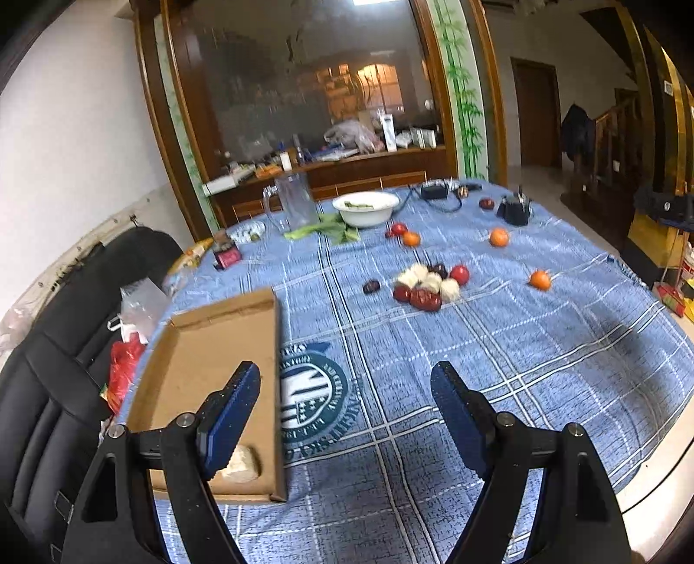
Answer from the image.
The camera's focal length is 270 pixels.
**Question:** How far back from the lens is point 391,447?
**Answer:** 8.1 inches.

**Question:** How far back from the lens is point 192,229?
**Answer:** 55.0 inches.

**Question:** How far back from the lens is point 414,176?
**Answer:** 41.1 inches.

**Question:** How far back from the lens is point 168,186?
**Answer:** 55.0 inches.

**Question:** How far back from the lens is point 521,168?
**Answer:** 132.9 inches.

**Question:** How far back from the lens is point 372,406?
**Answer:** 9.7 inches.

